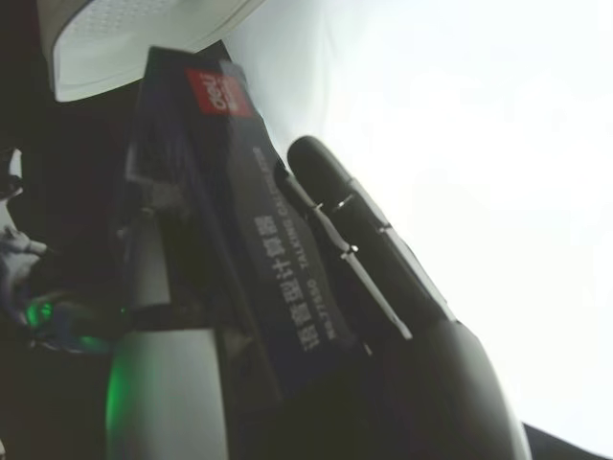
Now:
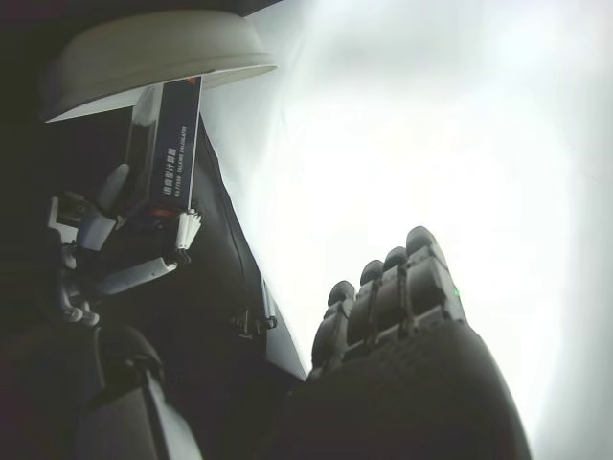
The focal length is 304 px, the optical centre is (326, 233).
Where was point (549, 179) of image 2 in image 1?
out of view
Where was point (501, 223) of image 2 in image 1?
out of view
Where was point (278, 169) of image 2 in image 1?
[333, 119]
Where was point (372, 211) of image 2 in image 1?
[474, 156]
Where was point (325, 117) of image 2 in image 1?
[392, 27]
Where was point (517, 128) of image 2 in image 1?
out of view
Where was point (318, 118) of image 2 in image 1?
[382, 31]
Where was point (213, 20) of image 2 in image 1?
out of view
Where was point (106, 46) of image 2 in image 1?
out of view
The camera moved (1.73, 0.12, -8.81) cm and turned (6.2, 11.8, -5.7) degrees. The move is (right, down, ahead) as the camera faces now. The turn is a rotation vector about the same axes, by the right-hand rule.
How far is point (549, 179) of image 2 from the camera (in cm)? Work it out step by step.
Same point in image 1: out of view, so can't triangulate
Depth by eye ~ 25.0 cm
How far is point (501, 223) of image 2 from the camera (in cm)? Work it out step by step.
Same point in image 1: out of view, so can't triangulate
Depth by eye ~ 28.2 cm
